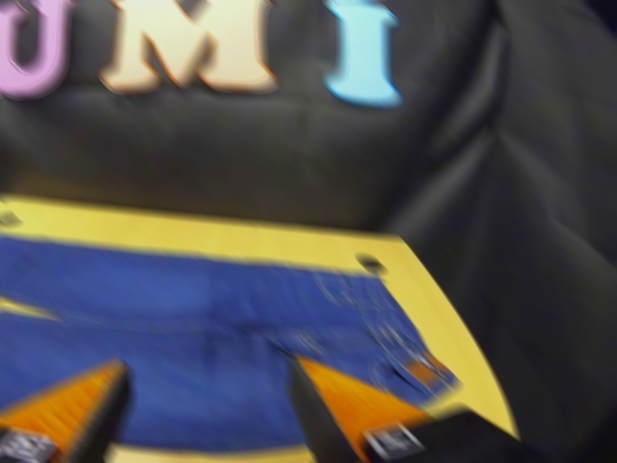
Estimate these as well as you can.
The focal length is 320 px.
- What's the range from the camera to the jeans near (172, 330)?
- 36.5 cm
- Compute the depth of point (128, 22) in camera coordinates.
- 50.6 cm
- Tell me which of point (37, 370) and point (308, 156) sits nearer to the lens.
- point (37, 370)
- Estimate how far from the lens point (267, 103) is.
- 67.3 cm
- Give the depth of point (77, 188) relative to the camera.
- 65.4 cm
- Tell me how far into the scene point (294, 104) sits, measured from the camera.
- 68.7 cm
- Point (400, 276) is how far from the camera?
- 64.3 cm
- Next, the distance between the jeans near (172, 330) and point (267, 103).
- 57.6 cm
